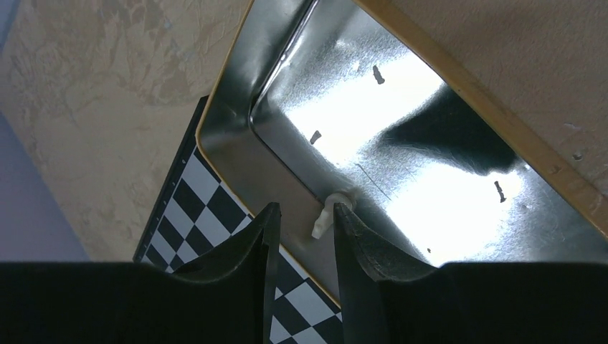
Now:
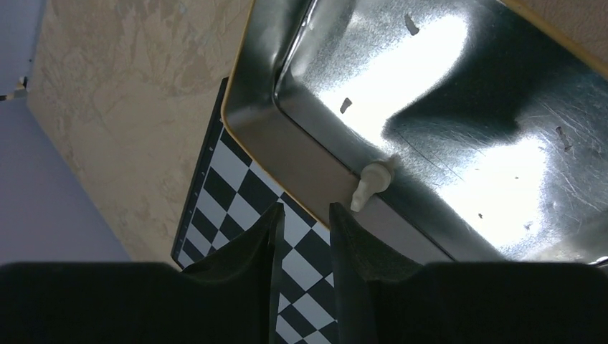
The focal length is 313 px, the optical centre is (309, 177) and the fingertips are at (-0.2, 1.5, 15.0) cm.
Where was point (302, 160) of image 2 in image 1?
[270, 184]
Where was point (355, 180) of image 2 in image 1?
[319, 207]
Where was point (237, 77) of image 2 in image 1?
[217, 97]
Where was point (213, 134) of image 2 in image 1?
[187, 147]
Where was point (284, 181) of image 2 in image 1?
[249, 203]
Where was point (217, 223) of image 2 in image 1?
[184, 233]
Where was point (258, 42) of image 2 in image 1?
[239, 69]
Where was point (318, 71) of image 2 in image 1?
[293, 102]
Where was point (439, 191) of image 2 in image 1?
[396, 224]
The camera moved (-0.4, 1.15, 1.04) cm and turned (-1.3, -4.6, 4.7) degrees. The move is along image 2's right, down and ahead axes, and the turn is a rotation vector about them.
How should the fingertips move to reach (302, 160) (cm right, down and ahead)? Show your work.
Match in image 1: (270, 184)
Lens distortion: small
Corrected for the turn = (270, 184) rotated by (1.3, 4.6, -4.7) degrees = (296, 179)
Shift in y = 179 - 160 = 19 px
Pixels from centre = 179 - 177 = 2 px
Depth = (focal length × move down - pixels from centre × move ahead) / shift = (313 × 1.15 - 2 × 1.04) / 19 = (359.95 - 2.08) / 19 = 357.87 / 19 = 18.8 cm
Right of the camera = (x - centre x) × depth / focal length = (302 - 309) × 18.8 / 313 = -0.4 cm
Down from the camera = (y - centre y) × depth / focal length = (160 - 177) × 18.8 / 313 = -1.0 cm
Offset = (right, down, depth) - fingertips = (-0.4, -1.0, 18.8) - (-0.2, 1.5, 15.0) = (-0.2, -2.5, 3.8) cm
Between the fingers? no
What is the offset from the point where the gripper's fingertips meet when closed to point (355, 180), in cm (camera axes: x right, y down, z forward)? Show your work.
Match in image 1: (319, 207)
Lens distortion: small
Corrected for the turn = (319, 207) rotated by (1.3, 4.6, -4.7) degrees = (346, 198)
Shift in y = 198 - 180 = 18 px
Pixels from centre = 198 - 177 = 21 px
Depth = (focal length × move down - pixels from centre × move ahead) / shift = (313 × 1.15 - 21 × 1.04) / 18 = (359.95 - 21.84) / 18 = 338.11 / 18 = 18.8 cm
Right of the camera = (x - centre x) × depth / focal length = (355 - 309) × 18.8 / 313 = 2.8 cm
Down from the camera = (y - centre y) × depth / focal length = (180 - 177) × 18.8 / 313 = 0.2 cm
Offset = (right, down, depth) - fingertips = (2.8, 0.2, 18.8) - (-0.2, 1.5, 15.0) = (3.0, -1.3, 3.8) cm
Between the fingers? no
